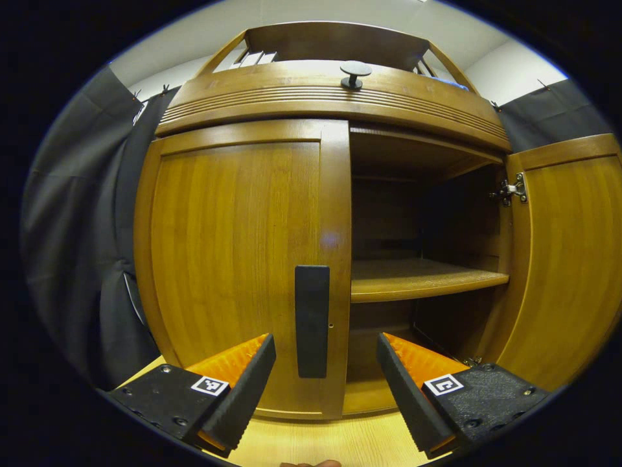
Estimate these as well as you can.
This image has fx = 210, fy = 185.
Of the surface at (275, 283) and the surface at (359, 340), nearest the camera position is the surface at (275, 283).
Measured from the camera, the surface at (453, 366) is 6.9 centimeters away.
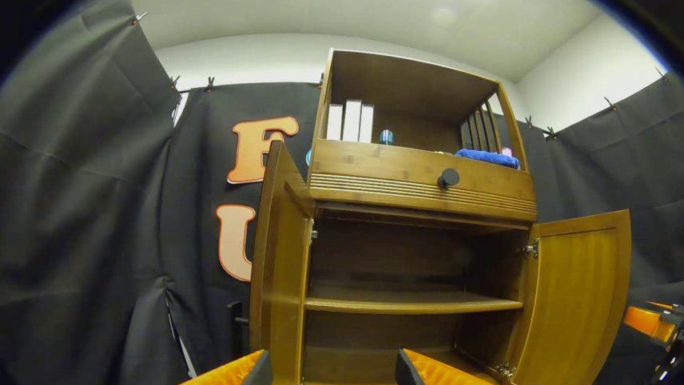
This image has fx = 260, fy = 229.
Of the dark round knob at pixel (447, 177) and the blue cloth at pixel (487, 157), nearest the camera position is the dark round knob.
Measured from the camera, the surface at (259, 184) is 93.0 centimeters away.
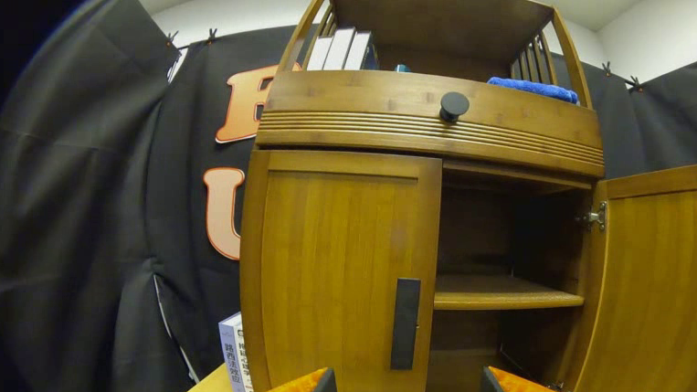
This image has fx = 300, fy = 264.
Of the dark vertical handle at pixel (406, 323) and the wooden shoe cabinet at pixel (427, 131), nearest the camera position is the dark vertical handle.
Measured from the camera, the round knob at pixel (454, 105) is 35.2 centimeters away.
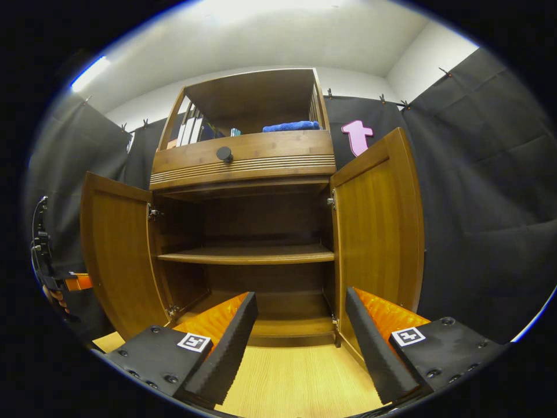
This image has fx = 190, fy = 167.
Of the cabinet at pixel (248, 168) and the surface at (354, 154), nearest the camera position is the cabinet at pixel (248, 168).
Measured from the camera, the surface at (174, 172) is 48.6 centimeters away.
